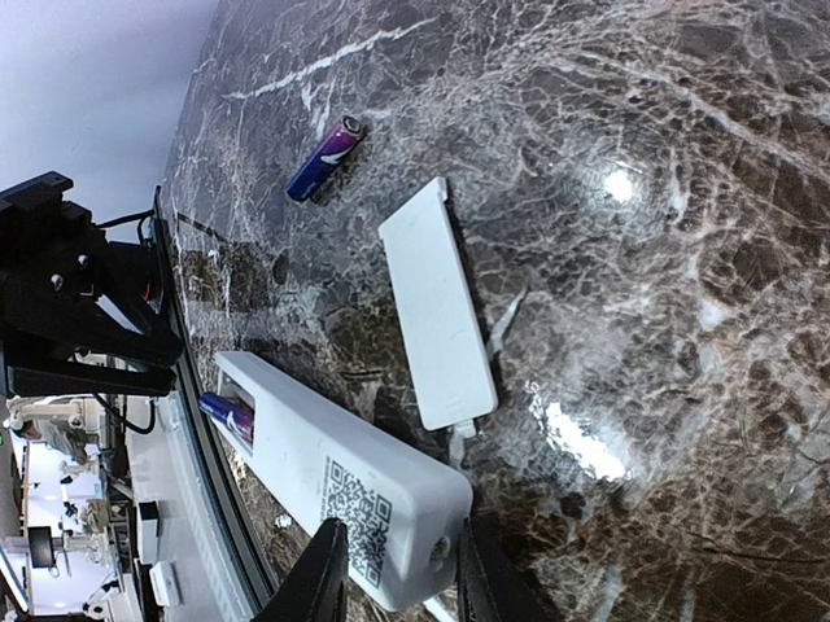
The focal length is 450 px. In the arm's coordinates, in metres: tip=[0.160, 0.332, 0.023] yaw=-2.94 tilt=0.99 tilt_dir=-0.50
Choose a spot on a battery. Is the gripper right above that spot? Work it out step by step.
Battery: pixel (344, 136)
Going straight down, the gripper lands at: (404, 537)
Error right in the image ≈ -0.040 m
Error up in the image ≈ 0.117 m
Image right, in the arm's axes = (cos(yaw), sin(yaw)) = (cos(-2.94), sin(-2.94)) = (-0.980, -0.200)
Image up, in the arm's axes = (-sin(yaw), cos(yaw)) = (0.200, -0.980)
Move = error right × image right + error up × image up = -0.040 × (-0.980, -0.200) + 0.117 × (0.200, -0.980) = (0.063, -0.107) m
Target = tip + move = (0.160, 0.332) + (0.063, -0.107) = (0.223, 0.225) m
Length of the move = √(0.063² + (-0.107)²) = 0.124 m
Lined up (within 0.02 m)? 0.124 ≥ 0.02, so no
